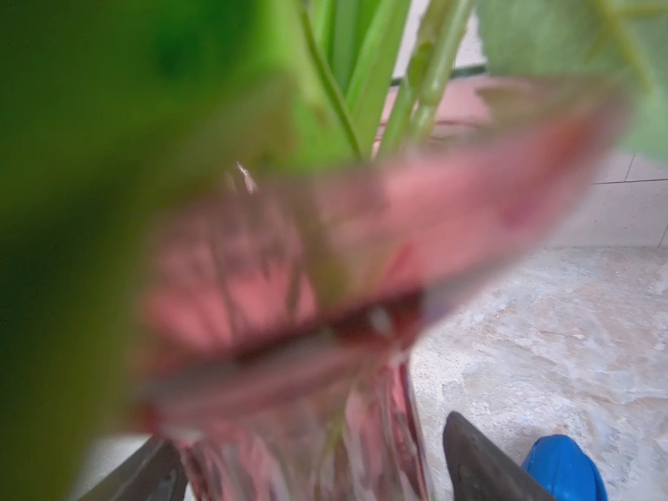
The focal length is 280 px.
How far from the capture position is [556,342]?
0.25m

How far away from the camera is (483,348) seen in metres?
0.25

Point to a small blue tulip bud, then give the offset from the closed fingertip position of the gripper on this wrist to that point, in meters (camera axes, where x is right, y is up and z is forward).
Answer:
[562,469], offset (0.130, -0.062, 0.063)

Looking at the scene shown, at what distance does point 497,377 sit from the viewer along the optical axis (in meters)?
0.23

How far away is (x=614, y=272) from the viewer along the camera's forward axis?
30.7 centimetres

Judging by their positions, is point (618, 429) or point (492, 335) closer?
point (618, 429)

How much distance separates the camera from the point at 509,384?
0.22 metres

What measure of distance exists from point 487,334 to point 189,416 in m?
0.25

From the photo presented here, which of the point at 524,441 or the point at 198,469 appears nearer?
the point at 198,469

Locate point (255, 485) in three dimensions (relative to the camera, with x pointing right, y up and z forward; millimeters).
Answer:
(-16, -45, 56)

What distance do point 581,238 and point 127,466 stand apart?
47.6 centimetres

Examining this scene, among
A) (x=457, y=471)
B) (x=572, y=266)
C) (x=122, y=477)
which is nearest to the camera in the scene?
(x=122, y=477)

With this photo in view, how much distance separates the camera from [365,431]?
0.212ft

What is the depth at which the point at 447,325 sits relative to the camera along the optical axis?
0.28 meters

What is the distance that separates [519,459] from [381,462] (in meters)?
0.18

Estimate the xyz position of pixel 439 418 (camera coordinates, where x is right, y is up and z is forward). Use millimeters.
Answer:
(77, -116, 207)

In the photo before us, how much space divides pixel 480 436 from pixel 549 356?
214 mm

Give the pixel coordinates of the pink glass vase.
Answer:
(298, 434)

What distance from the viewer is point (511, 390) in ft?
0.72
